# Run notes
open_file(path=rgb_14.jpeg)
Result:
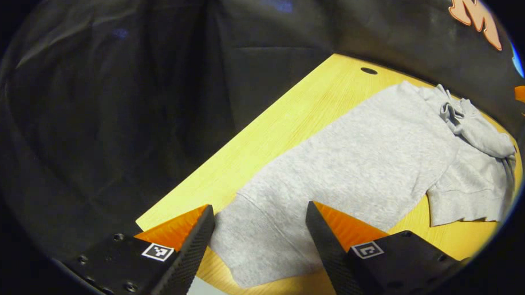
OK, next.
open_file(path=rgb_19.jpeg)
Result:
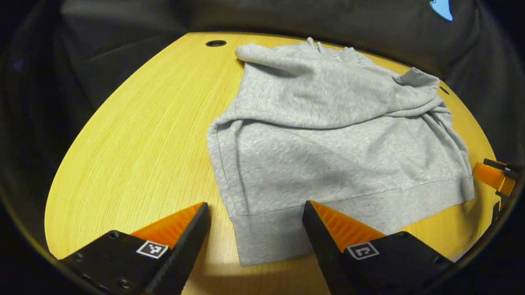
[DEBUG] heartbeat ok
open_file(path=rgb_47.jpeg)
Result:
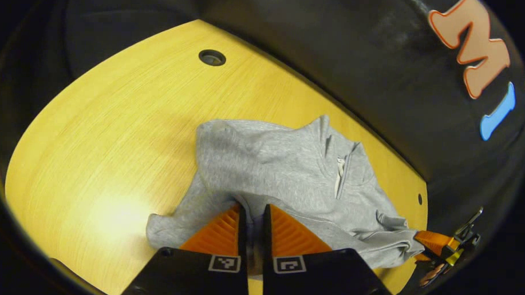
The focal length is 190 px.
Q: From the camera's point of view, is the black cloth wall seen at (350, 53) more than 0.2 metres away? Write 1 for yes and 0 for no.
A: 1
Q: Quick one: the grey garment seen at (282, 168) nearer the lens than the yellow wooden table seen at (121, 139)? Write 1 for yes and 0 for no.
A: 0
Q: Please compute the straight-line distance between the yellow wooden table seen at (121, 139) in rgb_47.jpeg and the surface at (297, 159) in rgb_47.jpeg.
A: 0.233 metres.
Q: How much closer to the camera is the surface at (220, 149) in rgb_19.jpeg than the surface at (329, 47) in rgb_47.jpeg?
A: 0.091 metres.
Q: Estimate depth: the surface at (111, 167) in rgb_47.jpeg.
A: 0.151 metres.
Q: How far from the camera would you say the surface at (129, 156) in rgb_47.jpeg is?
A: 0.168 metres.
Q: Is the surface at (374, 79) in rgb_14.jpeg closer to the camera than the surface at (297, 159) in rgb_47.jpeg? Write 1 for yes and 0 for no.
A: 0
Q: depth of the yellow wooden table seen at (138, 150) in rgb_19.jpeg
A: 0.175 metres.
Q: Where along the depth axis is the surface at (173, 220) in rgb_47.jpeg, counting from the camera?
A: 0.150 metres.
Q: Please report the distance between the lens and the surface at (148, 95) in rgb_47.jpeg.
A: 0.208 metres.
